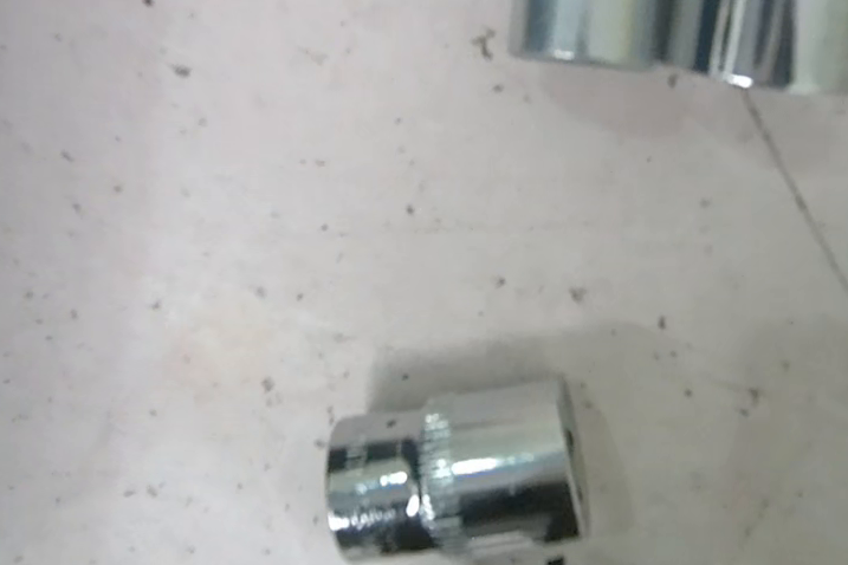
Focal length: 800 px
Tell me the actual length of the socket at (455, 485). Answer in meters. 0.032 meters.
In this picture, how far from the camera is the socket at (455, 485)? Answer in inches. 3.8 inches.
